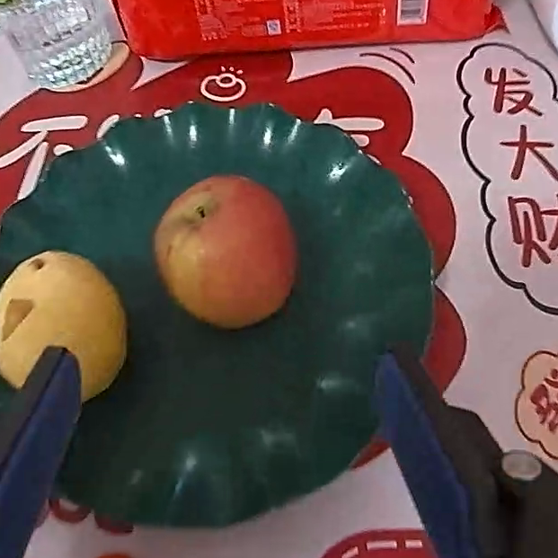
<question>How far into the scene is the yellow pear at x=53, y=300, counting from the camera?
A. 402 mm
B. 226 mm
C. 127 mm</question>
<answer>B. 226 mm</answer>
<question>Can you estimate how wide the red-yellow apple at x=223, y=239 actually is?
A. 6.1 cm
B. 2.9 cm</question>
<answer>A. 6.1 cm</answer>
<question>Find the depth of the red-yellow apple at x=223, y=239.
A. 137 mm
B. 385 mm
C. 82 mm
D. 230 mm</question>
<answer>D. 230 mm</answer>
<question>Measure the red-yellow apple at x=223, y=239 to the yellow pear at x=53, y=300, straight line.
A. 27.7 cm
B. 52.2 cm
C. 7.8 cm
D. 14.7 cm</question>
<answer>C. 7.8 cm</answer>
